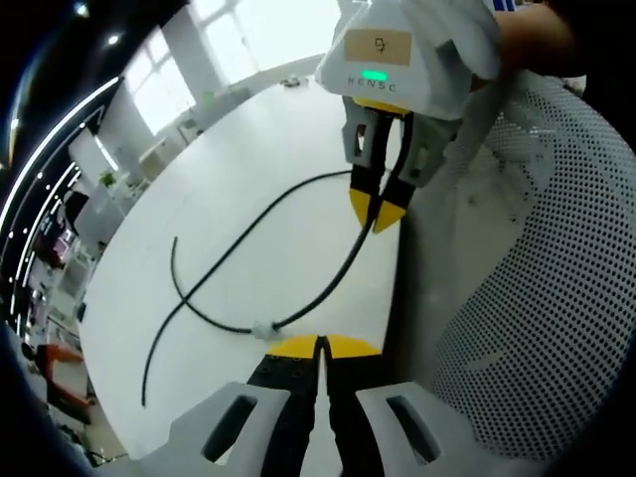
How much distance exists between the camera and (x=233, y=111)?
124.7 cm

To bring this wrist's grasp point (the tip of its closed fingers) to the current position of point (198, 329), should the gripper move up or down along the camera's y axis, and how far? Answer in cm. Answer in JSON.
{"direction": "down", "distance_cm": 7.3}

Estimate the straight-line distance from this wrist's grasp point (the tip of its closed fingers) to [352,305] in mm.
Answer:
112

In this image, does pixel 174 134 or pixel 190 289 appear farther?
pixel 174 134

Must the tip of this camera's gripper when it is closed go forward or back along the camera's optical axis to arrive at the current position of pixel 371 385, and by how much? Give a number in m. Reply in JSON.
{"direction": "back", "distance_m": 0.054}

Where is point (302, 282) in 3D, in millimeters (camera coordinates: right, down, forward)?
(-23, 53, 257)

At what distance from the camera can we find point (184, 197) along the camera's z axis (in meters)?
0.534

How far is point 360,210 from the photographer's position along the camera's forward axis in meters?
0.178

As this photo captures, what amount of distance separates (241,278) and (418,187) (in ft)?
0.842

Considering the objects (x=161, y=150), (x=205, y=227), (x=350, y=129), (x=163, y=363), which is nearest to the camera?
(x=350, y=129)

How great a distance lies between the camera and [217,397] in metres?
0.048

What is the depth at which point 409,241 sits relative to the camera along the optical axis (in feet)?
0.835

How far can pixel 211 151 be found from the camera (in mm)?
730

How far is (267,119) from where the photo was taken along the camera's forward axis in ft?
2.479

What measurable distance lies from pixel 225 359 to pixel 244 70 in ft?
9.983

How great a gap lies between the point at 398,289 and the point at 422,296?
0.101 feet

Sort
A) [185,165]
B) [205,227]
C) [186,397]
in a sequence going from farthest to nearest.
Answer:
[185,165] → [205,227] → [186,397]

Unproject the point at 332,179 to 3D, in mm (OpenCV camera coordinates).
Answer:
(21, -110, 369)

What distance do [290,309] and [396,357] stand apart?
132 mm

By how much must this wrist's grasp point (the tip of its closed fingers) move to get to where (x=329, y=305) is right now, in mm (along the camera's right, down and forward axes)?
(6, 16, 115)

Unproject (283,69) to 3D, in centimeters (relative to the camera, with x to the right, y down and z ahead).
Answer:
(-45.1, -206.9, 188.8)

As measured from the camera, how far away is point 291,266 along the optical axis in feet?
0.907

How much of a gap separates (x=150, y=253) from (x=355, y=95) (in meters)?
0.582

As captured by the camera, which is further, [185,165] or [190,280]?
[185,165]

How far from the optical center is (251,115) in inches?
35.90

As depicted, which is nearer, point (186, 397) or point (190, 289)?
point (186, 397)

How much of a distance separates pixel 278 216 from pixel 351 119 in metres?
0.239
